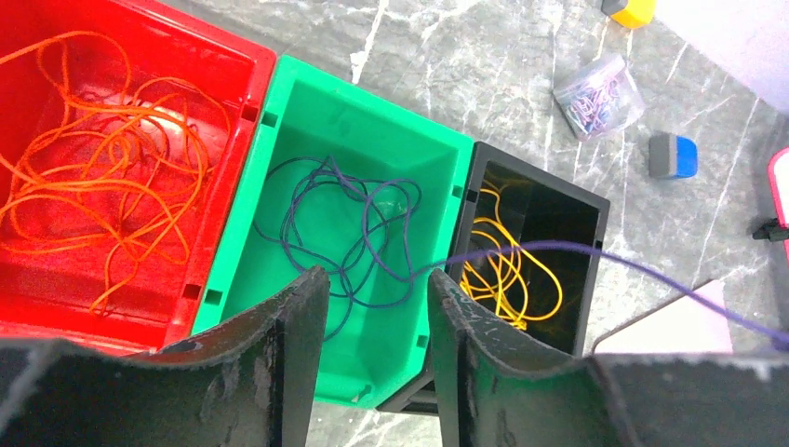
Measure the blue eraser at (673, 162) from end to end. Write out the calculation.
True size ~ 4.7 cm
Opposite edges: (673, 134), (673, 179)
Size in pixels = 179 - 134 = 45 px
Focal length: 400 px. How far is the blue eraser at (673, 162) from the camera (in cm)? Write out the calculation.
Depth = focal length * true size / size in pixels = 400 * 4.7 / 45 = 41.8 cm
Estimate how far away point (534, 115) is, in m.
0.366
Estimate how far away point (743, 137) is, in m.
0.497
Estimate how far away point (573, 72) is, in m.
0.387
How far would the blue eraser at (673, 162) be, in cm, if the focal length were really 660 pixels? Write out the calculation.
Depth = focal length * true size / size in pixels = 660 * 4.7 / 45 = 68.9 cm
